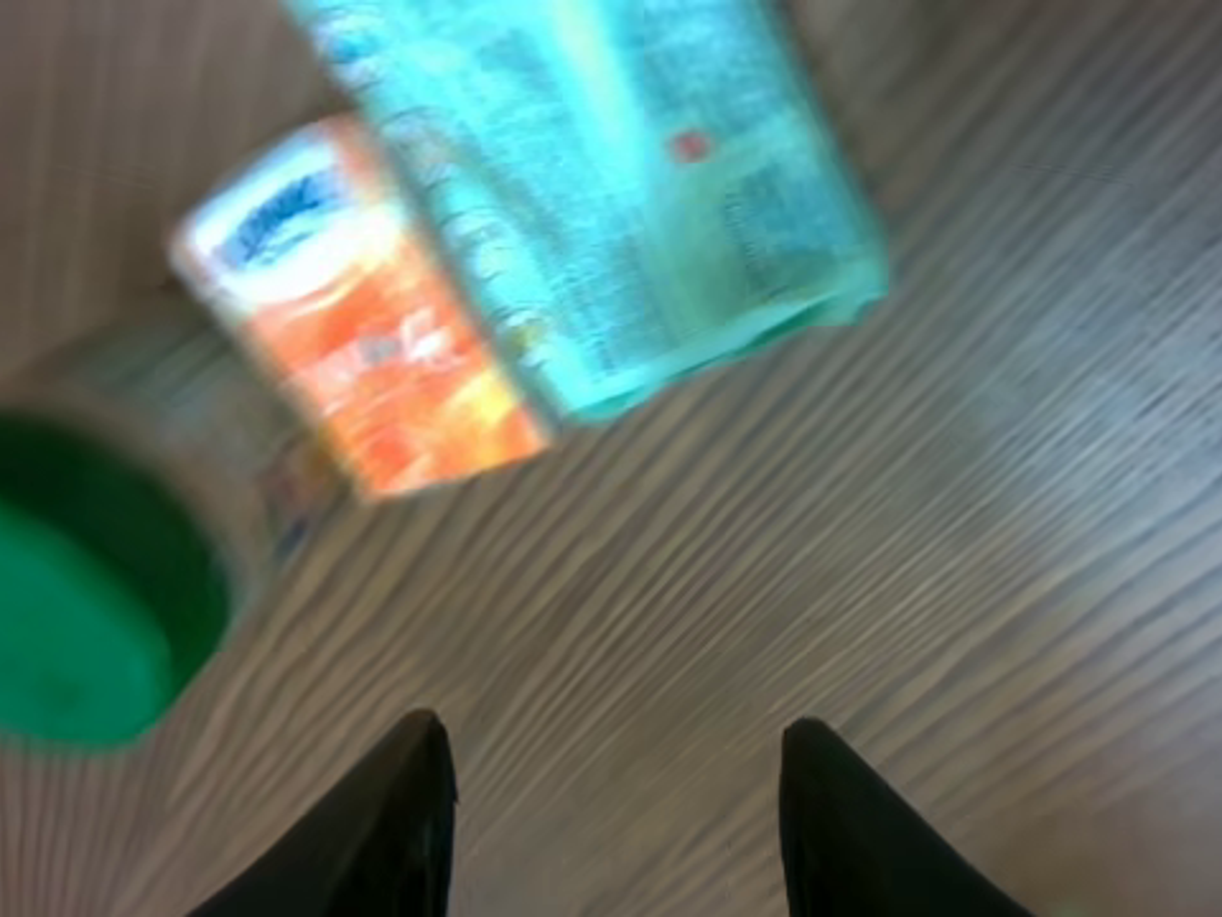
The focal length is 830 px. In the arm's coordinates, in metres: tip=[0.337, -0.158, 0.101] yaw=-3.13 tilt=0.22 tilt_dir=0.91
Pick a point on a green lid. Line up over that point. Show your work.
Green lid: pixel (14, 589)
Going straight down, the gripper lands at: (706, 340)
Gap right in the picture ≈ -0.109 m
Gap up in the picture ≈ -0.015 m
Picture right, in the arm's axes = (cos(yaw), sin(yaw)) = (cos(-3.13), sin(-3.13)) = (-1.000, -0.012)
Picture up, in the arm's axes = (-sin(yaw), cos(yaw)) = (0.012, -1.000)
Move = gap right * picture right + gap up * picture up = -0.109 * (-1.000, -0.012) + (-0.015) * (0.012, -1.000) = (0.109, 0.016) m
New position = tip + move = (0.337, -0.158) + (0.109, 0.016) = (0.446, -0.142) m
Distance to move = sqrt(0.109^2 + 0.016^2) = 0.110 m
Lined up already (within 0.02 m)? 0.110 >= 0.02, so no
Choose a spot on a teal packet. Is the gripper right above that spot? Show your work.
Teal packet: pixel (602, 126)
Going straight down, the gripper lands at: (706, 340)
Gap right in the picture ≈ -0.018 m
Gap up in the picture ≈ 0.050 m
Picture right, in the arm's axes = (cos(yaw), sin(yaw)) = (cos(-3.13), sin(-3.13)) = (-1.000, -0.012)
Picture up, in the arm's axes = (-sin(yaw), cos(yaw)) = (0.012, -1.000)
Move = gap right * picture right + gap up * picture up = -0.018 * (-1.000, -0.012) + 0.050 * (0.012, -1.000) = (0.019, -0.050) m
New position = tip + move = (0.337, -0.158) + (0.019, -0.050) = (0.356, -0.208) m
Distance to move = sqrt(0.019^2 + (-0.050)^2) = 0.053 m
Lined up (within 0.02 m)? 0.053 >= 0.02, so no
